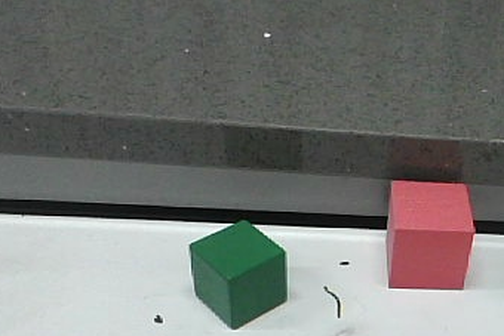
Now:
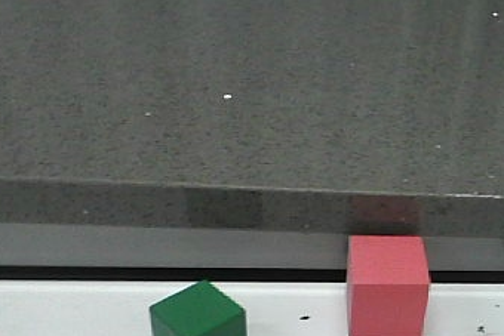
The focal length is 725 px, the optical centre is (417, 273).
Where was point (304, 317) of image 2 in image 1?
[344, 262]
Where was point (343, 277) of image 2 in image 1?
[383, 224]
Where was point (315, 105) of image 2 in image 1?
[357, 46]
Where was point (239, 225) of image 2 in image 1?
[279, 167]
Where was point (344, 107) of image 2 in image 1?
[387, 48]
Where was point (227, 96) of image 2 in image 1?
[266, 35]
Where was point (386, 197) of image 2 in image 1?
[430, 141]
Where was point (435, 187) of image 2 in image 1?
[481, 132]
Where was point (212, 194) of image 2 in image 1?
[253, 133]
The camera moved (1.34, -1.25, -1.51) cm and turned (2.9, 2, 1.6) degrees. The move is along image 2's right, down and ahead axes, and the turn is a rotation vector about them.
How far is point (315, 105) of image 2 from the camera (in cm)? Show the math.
In image 1: (357, 46)
Lens distortion: small
With the camera's turn undone = (357, 46) rotated by (-2.9, -2, -1.6) degrees = (327, 87)
Parallax in y = 87 - 105 = -18 px
Pixels from centre = 87 - 273 = -186 px
Depth = (focal length × move down - pixels from centre × move ahead) / parallax = (725 × (-1.25) - (-186) × (-1.51)) / (-18) = (-906.25 - 280.86) / (-18) = -1187.11 / (-18) = 66.0 cm
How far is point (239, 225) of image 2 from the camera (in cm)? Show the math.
In image 1: (279, 167)
Lens distortion: small
With the camera's turn undone = (279, 167) rotated by (-2.9, -2, -1.6) degrees = (251, 208)
Parallax in y = 208 - 225 = -17 px
Pixels from centre = 208 - 273 = -65 px
Depth = (focal length × move down - pixels from centre × move ahead) / parallax = (725 × (-1.25) - (-65) × (-1.51)) / (-17) = (-906.25 - 98.15) / (-17) = -1004.4 / (-17) = 59.1 cm
